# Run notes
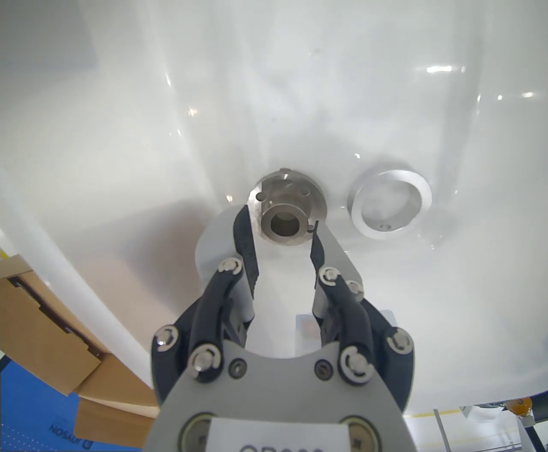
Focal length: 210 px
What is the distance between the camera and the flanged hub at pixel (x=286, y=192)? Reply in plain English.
The estimated depth of the flanged hub at pixel (x=286, y=192) from the camera is 13.5 cm.
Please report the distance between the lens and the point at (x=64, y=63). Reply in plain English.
The depth of the point at (x=64, y=63) is 11.0 cm.
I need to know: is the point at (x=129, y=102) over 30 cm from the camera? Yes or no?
no
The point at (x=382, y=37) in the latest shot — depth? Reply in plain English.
In camera coordinates, the point at (x=382, y=37) in the latest shot has a depth of 9.6 cm.
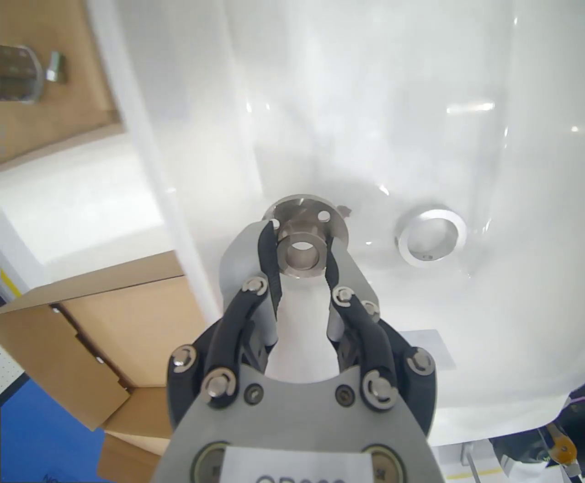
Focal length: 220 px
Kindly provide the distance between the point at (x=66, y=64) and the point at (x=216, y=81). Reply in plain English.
As the crow flies, the point at (x=66, y=64) to the point at (x=216, y=81) is 11.8 cm.
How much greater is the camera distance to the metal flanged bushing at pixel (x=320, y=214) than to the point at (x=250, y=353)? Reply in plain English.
Along the optical axis, the metal flanged bushing at pixel (x=320, y=214) is offset behind the point at (x=250, y=353) by 5.0 cm.
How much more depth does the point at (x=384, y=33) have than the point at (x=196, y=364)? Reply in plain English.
The offset in depth of the point at (x=384, y=33) relative to the point at (x=196, y=364) is 5.1 cm.
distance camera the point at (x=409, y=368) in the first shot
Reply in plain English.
Relative to the camera, the point at (x=409, y=368) in the first shot sits at a depth of 6.2 cm.
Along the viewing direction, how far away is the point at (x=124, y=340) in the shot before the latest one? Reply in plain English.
The photo places the point at (x=124, y=340) in the shot before the latest one at a depth of 8.6 cm.
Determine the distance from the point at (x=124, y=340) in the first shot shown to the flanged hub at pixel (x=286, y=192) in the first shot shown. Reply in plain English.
The Euclidean distance from the point at (x=124, y=340) in the first shot shown to the flanged hub at pixel (x=286, y=192) in the first shot shown measures 11.5 cm.
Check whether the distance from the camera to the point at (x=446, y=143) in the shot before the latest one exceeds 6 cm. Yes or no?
yes
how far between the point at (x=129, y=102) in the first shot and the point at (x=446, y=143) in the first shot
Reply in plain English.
From the point at (x=129, y=102) in the first shot to the point at (x=446, y=143) in the first shot it is 19.5 cm.
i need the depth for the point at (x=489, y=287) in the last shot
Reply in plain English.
The distance between the lens and the point at (x=489, y=287) in the last shot is 18.5 cm.
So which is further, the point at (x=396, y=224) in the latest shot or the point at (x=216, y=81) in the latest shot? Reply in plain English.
Of the point at (x=396, y=224) in the latest shot and the point at (x=216, y=81) in the latest shot, the more remote from the camera is the point at (x=396, y=224) in the latest shot.
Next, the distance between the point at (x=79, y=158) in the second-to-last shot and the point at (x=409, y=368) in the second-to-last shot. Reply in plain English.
In the real scene, the point at (x=79, y=158) in the second-to-last shot and the point at (x=409, y=368) in the second-to-last shot are separated by 22.5 cm, point to point.
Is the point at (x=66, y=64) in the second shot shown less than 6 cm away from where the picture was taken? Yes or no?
no
